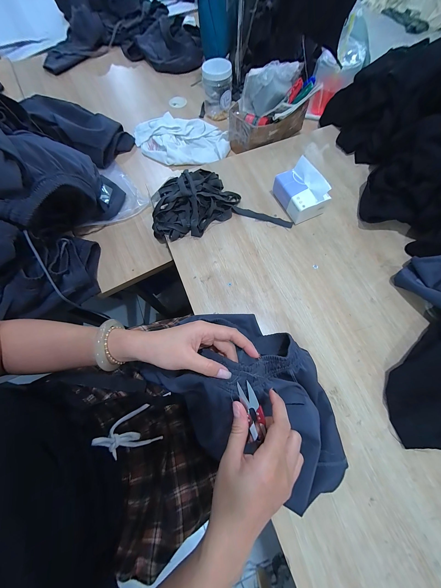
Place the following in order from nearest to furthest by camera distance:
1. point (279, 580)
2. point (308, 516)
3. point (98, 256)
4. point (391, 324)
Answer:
point (308, 516) → point (391, 324) → point (98, 256) → point (279, 580)

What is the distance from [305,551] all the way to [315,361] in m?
0.286

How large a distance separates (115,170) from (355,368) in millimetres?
829

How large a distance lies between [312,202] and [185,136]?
479mm

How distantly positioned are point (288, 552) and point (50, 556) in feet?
1.072

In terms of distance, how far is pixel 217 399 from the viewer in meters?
0.263

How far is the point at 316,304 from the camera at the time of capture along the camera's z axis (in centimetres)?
45.0

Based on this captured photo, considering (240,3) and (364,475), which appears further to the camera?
(240,3)

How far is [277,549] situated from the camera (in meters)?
0.884

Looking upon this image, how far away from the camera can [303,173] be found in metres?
0.475

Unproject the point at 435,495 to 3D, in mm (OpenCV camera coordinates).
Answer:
(353, 331, 336)

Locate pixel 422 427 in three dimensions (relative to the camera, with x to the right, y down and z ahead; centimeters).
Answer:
(35.7, 23.7, 36.4)

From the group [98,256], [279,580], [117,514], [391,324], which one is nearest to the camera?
[117,514]

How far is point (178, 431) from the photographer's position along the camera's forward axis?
38.2cm

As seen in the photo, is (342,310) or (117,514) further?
(342,310)

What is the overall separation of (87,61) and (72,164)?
902mm

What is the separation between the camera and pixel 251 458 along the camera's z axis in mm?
209

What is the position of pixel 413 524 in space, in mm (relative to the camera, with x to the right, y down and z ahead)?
(307, 367, 327)

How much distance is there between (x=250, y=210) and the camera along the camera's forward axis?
0.529m

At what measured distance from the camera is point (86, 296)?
49.1cm

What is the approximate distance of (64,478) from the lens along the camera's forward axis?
250mm

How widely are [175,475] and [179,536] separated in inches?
2.89

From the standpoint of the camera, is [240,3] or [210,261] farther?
[240,3]
